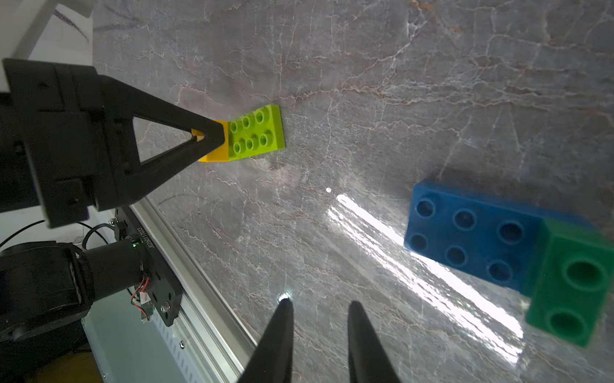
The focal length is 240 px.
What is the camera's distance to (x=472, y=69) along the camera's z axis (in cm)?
10.6

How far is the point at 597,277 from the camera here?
0.222 feet

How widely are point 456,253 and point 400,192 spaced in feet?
0.136

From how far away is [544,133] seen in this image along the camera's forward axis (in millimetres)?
95

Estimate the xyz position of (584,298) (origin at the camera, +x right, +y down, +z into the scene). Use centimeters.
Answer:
(8.3, 3.0, 7.0)

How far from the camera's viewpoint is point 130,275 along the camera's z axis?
0.342 m

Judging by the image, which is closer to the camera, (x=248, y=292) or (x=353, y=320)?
(x=353, y=320)

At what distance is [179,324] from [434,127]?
0.376 m

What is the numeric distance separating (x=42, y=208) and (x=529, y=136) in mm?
213

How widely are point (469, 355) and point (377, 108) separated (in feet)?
0.439

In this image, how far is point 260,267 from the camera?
0.225 meters

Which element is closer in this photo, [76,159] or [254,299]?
[76,159]

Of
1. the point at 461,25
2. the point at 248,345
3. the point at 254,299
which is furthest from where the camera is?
the point at 248,345

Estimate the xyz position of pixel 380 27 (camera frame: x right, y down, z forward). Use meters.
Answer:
(0.041, -0.085, 0.128)

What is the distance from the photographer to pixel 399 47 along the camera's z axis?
0.124 metres

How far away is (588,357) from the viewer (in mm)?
100

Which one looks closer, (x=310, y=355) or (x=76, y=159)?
(x=76, y=159)

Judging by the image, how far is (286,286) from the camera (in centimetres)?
20.8

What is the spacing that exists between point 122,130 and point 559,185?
22.1 centimetres

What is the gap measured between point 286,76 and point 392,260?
13.6 cm

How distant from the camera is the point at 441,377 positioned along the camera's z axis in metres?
0.141

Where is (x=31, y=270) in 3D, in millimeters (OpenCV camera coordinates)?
(-284, 76, 271)

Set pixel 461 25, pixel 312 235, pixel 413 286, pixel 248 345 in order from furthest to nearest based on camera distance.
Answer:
pixel 248 345, pixel 312 235, pixel 413 286, pixel 461 25
